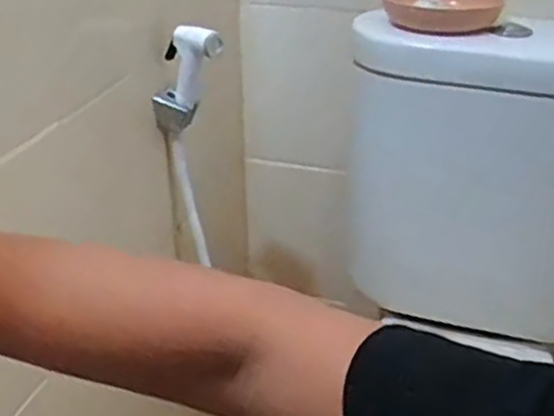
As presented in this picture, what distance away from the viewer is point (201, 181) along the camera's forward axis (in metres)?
1.313

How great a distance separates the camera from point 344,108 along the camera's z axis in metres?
1.008

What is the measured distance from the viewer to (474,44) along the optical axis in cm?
83.4

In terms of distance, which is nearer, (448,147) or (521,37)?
(521,37)

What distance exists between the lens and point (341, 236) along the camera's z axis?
4.095ft

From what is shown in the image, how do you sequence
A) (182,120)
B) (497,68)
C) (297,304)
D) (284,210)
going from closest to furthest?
1. (297,304)
2. (497,68)
3. (182,120)
4. (284,210)

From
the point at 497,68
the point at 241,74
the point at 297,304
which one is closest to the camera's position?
the point at 297,304

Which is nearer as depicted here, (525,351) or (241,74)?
(525,351)

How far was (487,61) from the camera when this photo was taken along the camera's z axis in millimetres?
809

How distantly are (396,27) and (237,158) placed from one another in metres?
0.459

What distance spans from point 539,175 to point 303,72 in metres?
0.336

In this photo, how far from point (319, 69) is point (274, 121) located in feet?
0.595

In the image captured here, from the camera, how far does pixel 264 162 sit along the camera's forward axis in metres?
1.223

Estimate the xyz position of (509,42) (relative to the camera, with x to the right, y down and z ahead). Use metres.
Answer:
(0.261, -0.186, 0.831)

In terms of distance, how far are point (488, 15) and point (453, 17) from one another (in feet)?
0.183

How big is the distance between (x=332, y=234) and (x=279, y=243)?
0.112m

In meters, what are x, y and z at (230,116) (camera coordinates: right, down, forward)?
(-0.074, -0.147, 1.191)

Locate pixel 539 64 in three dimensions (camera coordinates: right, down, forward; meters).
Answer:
(0.279, -0.153, 0.786)

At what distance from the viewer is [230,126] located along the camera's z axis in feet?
3.951

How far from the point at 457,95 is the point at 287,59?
25.2cm

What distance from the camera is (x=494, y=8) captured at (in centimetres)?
86.4

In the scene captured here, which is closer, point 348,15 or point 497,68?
point 497,68

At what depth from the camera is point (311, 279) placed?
1335 mm
